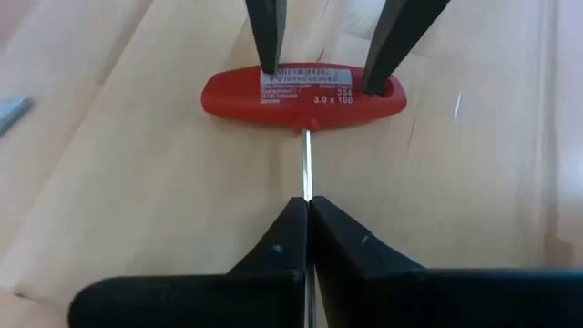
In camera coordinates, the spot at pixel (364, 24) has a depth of 117 mm.
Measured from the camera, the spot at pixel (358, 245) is 69 mm away.
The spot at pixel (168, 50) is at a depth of 108 mm.
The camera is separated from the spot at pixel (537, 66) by 117 mm.
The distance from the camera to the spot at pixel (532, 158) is 106 mm.
